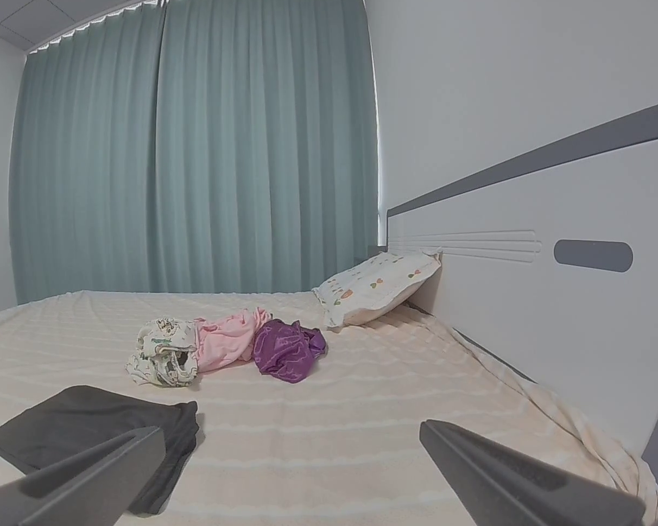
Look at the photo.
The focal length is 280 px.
Which is closer: pixel [391, 50], pixel [49, 160]?
a) pixel [49, 160]
b) pixel [391, 50]
b) pixel [391, 50]
Need to know the nearer one: pixel [65, 110] or pixel [509, 364].
a) pixel [65, 110]
b) pixel [509, 364]
b) pixel [509, 364]
What depth does the camera see pixel [174, 127] at?
a) 1.10 meters
b) 1.76 meters
c) 0.69 meters
b) 1.76 meters
From this vantage point, how far off is pixel [230, 63]?
a) 0.47 meters
b) 0.91 meters
c) 1.77 meters
d) 3.43 meters
c) 1.77 meters
